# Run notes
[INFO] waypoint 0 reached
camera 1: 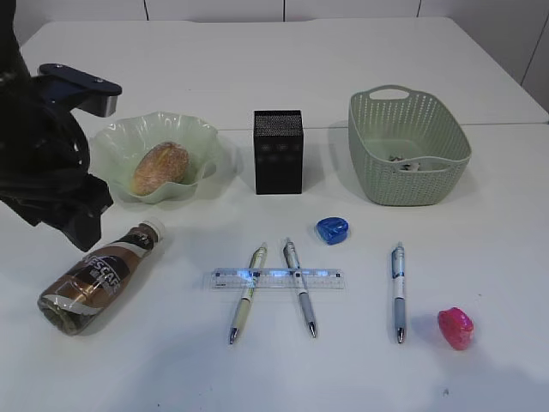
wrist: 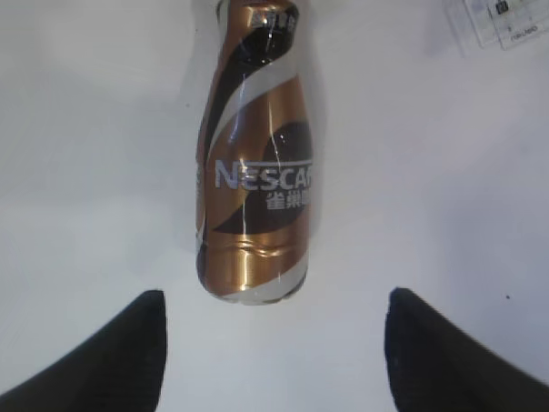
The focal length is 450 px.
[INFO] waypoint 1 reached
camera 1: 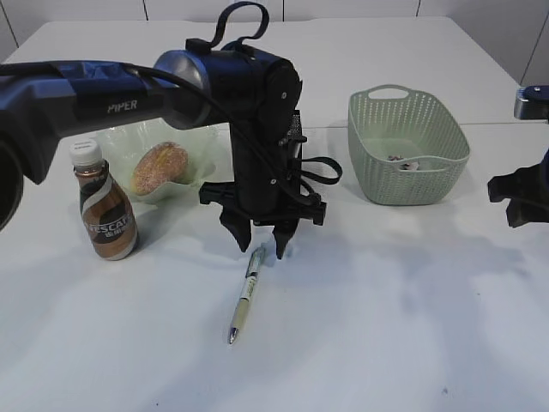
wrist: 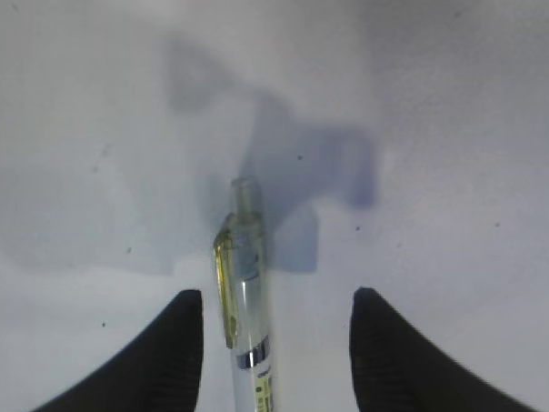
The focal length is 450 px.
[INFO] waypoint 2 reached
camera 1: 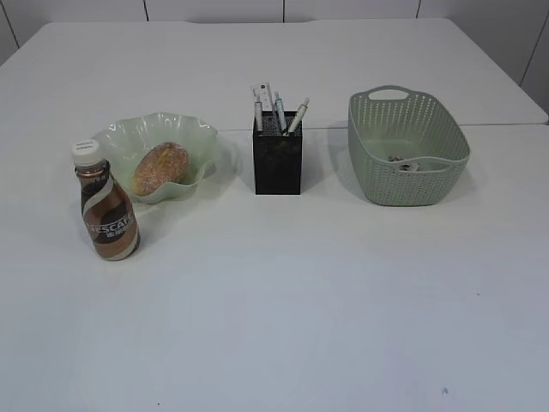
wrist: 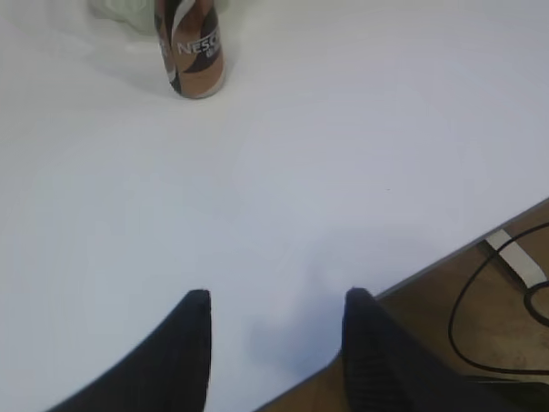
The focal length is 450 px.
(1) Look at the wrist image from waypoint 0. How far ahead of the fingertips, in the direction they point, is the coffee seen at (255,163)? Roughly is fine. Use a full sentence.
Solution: Counting only the direction the gripper points, the coffee seen at (255,163) is ahead of the jaw tips by 86 mm.
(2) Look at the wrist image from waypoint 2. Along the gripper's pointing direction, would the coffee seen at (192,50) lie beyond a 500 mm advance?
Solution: no
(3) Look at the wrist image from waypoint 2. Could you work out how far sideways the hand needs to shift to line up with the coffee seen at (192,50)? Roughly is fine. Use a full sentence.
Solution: Lining my fingers up with the coffee seen at (192,50) takes a sideways move of 74 mm left.
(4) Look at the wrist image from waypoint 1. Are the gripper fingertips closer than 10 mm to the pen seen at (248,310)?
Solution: no
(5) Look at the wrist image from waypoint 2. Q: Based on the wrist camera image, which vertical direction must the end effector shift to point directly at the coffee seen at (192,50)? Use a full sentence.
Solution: Judging by the wrist camera, the tool tip reaches alignment with the coffee seen at (192,50) by moving up.
